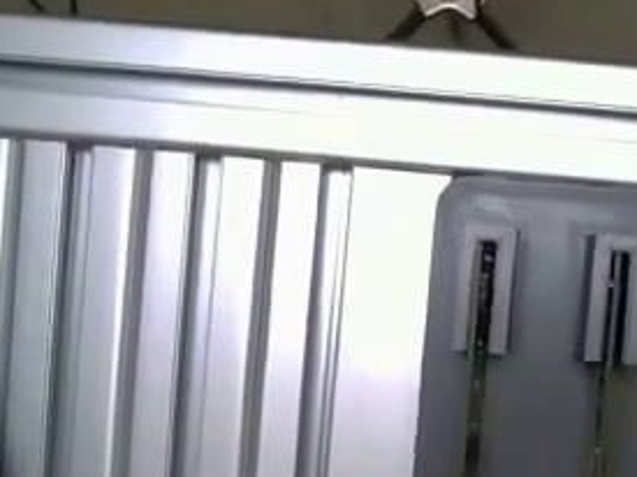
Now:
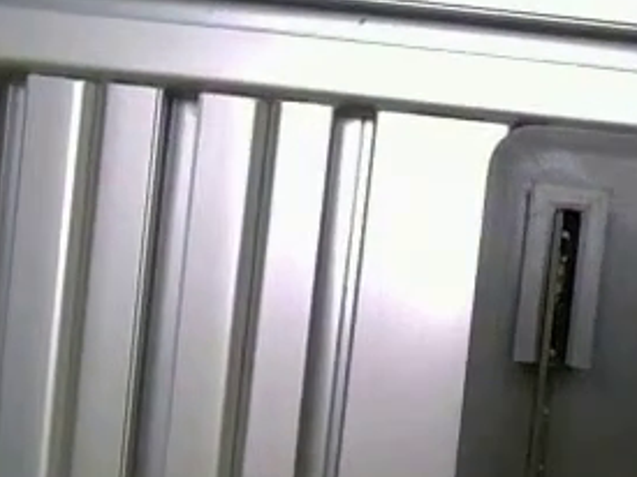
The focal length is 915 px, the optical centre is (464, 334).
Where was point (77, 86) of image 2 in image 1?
[130, 153]
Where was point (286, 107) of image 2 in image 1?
[285, 165]
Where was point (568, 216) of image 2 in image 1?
[487, 245]
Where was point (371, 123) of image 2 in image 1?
[349, 176]
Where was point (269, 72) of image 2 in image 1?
[274, 141]
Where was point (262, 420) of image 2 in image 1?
[274, 399]
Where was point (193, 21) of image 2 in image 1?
[216, 103]
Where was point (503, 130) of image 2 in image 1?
[447, 180]
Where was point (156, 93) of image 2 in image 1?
[188, 157]
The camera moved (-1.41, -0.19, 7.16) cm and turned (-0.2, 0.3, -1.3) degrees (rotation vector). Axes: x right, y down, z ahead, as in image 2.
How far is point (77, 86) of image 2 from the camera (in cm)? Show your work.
In image 1: (130, 153)
Lens distortion: small
Corrected for the turn = (130, 153) rotated by (0.2, -0.3, 1.3) degrees = (129, 142)
Shift in y = 142 - 86 = 56 px
Pixels from centre = 142 - 334 = -192 px
Depth = (focal length * move down - pixels from centre * move ahead) / shift = (915 * (-0.19) - (-192) * 7.16) / 56 = (-173.85 - (-1374.72)) / 56 = 1200.87 / 56 = 21.4 cm
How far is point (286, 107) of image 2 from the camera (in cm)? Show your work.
In image 1: (285, 165)
Lens distortion: small
Corrected for the turn = (285, 165) rotated by (0.2, -0.3, 1.3) degrees = (284, 157)
Shift in y = 157 - 107 = 50 px
Pixels from centre = 157 - 334 = -177 px
Depth = (focal length * move down - pixels from centre * move ahead) / shift = (915 * (-0.19) - (-177) * 7.16) / 50 = (-173.85 - (-1267.32)) / 50 = 1093.47 / 50 = 21.9 cm
